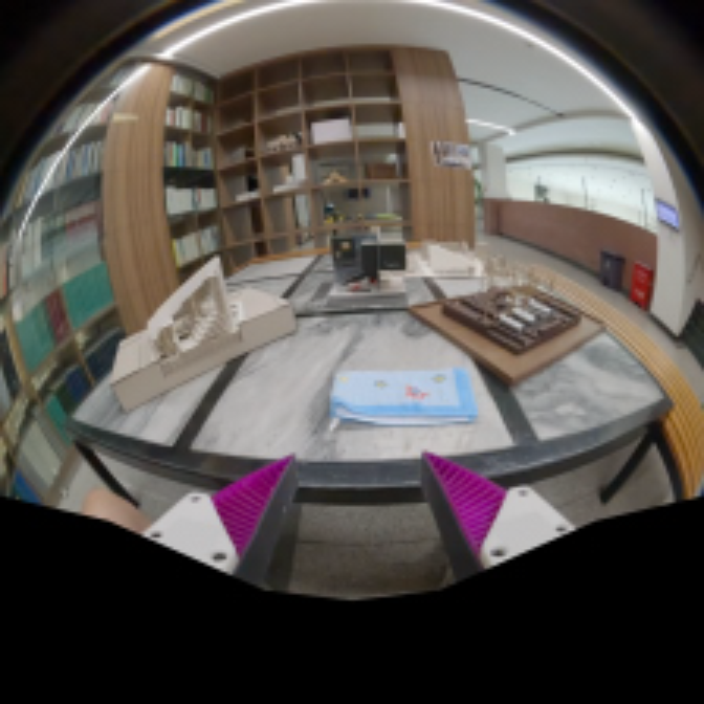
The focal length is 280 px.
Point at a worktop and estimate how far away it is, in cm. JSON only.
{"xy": [268, 394], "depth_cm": 53.3}
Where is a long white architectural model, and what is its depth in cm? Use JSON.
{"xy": [196, 325], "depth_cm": 65.6}
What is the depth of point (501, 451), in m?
0.35
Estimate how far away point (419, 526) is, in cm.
65.5
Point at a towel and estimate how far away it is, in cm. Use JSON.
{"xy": [407, 397], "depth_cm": 46.7}
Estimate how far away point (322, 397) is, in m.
0.51
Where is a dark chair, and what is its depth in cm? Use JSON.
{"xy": [369, 253], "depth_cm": 91.2}
